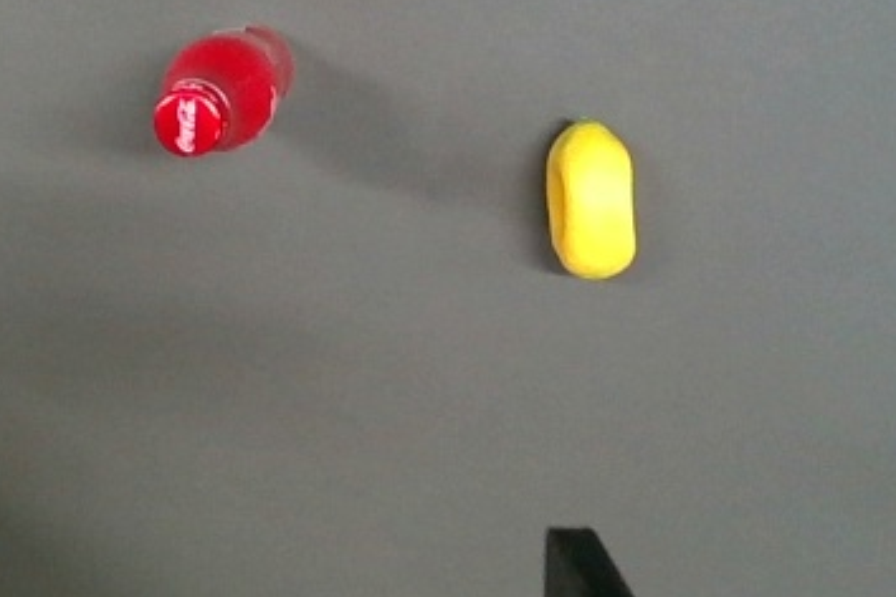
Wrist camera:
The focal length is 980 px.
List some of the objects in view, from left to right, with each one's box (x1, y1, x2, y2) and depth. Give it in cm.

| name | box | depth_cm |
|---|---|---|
| red bottle | [154, 25, 294, 157] | 38.4 |
| yellow toy | [547, 121, 635, 281] | 50.8 |

